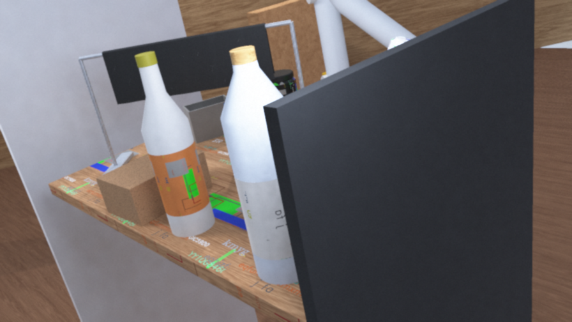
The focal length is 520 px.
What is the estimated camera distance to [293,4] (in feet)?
9.045

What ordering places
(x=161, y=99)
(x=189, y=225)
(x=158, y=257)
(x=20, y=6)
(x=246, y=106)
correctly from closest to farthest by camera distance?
(x=246, y=106) → (x=161, y=99) → (x=189, y=225) → (x=20, y=6) → (x=158, y=257)

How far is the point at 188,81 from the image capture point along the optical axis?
111.4 cm

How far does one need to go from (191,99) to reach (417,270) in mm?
1097

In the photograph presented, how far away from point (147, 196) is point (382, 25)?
53.2cm

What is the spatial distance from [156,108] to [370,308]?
42.7 centimetres

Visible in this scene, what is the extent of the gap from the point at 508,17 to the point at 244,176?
1.565ft

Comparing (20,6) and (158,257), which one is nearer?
(20,6)

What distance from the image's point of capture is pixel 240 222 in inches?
34.58

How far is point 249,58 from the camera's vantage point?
0.611 metres

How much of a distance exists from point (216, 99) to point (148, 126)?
21.90 inches

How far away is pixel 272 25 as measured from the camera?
3.488ft

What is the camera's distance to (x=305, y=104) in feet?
1.686

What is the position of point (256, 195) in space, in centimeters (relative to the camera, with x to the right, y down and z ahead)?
(-3.7, 4.3, 64.9)

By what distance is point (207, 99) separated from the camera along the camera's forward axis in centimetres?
133.5

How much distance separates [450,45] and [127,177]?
0.602 meters

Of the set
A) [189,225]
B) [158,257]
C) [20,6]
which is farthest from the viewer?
[158,257]

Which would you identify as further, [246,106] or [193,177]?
[193,177]

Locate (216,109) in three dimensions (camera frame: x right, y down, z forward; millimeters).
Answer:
(-172, -127, 1282)

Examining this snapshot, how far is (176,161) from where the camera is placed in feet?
2.671

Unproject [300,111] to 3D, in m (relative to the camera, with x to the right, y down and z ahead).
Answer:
(0.014, -0.049, 0.510)

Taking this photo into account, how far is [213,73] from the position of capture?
1.104 meters

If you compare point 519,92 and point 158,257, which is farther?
point 158,257
